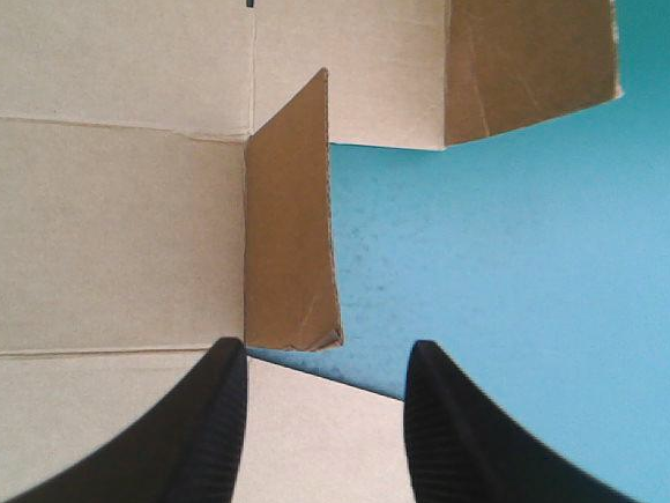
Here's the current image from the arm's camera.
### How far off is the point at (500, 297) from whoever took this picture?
roughly 12.3 inches

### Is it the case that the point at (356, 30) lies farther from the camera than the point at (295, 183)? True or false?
true

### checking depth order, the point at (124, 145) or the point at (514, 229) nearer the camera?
the point at (124, 145)

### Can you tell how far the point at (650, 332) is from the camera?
roughly 13.7 inches

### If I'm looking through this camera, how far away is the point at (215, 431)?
roughly 3.6 inches

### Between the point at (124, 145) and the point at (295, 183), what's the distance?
roughly 3.5 inches

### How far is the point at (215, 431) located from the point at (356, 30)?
roughly 9.4 inches

